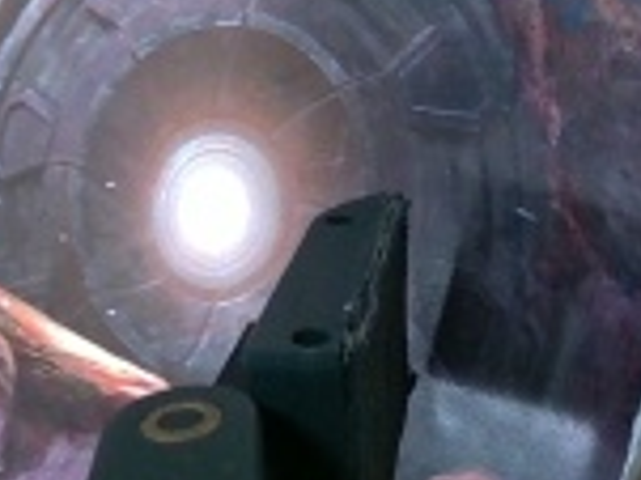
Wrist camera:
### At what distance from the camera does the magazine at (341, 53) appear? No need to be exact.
10 centimetres

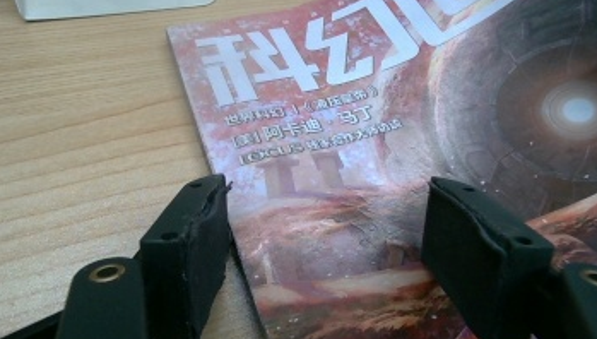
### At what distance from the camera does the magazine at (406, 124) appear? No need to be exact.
13 centimetres

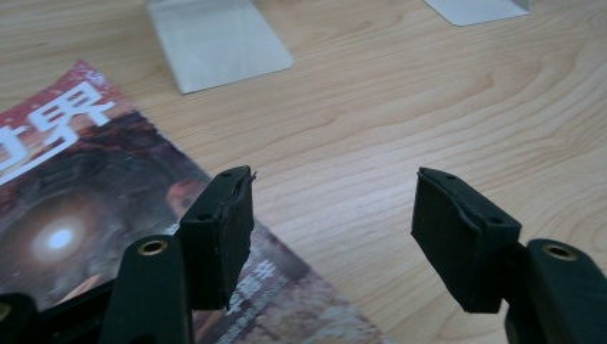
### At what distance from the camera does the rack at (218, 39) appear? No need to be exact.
24 centimetres

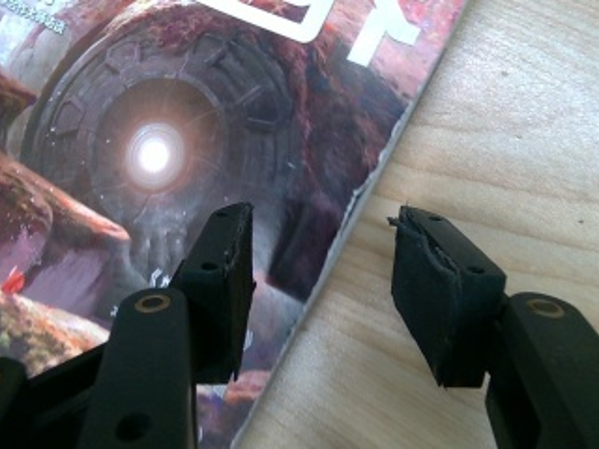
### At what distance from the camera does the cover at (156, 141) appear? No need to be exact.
13 centimetres

